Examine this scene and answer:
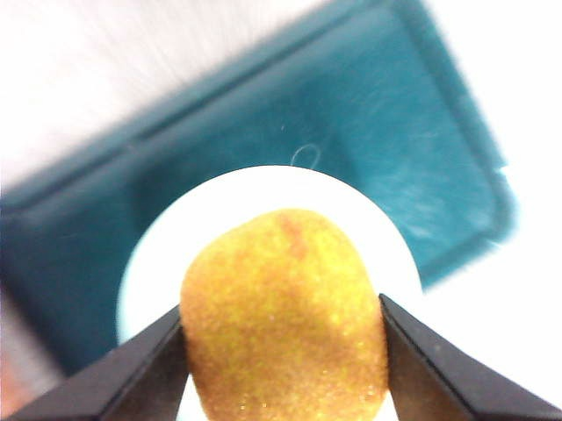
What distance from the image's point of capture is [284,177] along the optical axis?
0.172m

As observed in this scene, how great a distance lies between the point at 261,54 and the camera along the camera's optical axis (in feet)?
0.722

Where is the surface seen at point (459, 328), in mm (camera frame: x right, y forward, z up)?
(104, 242, -71)

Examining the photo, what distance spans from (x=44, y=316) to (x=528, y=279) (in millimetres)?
279

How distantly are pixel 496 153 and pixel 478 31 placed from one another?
7.2 centimetres

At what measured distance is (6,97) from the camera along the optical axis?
0.216 m

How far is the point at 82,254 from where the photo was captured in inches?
8.63

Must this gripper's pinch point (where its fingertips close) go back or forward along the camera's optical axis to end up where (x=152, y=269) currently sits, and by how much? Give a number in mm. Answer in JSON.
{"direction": "forward", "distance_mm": 52}

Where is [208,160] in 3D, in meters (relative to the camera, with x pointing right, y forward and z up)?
(-0.044, 0.224, 0.028)

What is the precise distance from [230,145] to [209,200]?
60mm

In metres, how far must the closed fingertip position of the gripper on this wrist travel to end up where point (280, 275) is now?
0.036

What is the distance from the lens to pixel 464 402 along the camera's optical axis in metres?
0.071

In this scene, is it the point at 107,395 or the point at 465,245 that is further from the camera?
the point at 465,245

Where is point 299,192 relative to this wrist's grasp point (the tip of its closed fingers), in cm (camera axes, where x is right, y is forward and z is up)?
(0.4, 5.4, 3.8)

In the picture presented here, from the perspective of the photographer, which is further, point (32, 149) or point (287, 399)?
point (32, 149)

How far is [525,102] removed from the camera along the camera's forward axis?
237mm

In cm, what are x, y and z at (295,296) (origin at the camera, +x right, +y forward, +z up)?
(0.2, 8.9, -1.9)

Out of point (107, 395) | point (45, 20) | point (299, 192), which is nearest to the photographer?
point (107, 395)

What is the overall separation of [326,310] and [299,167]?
0.146 metres

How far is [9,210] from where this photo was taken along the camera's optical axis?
21.5 cm

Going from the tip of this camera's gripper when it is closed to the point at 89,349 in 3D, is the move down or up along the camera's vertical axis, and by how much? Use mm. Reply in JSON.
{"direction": "down", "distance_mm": 46}

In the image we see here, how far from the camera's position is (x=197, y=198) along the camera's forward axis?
0.564 ft

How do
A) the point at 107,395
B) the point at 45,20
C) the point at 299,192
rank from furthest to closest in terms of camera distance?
the point at 45,20
the point at 299,192
the point at 107,395

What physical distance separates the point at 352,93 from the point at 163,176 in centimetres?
11.6

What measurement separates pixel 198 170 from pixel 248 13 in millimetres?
91

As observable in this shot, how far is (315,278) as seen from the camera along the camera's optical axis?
0.091m

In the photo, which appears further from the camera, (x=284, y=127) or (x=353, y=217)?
(x=284, y=127)
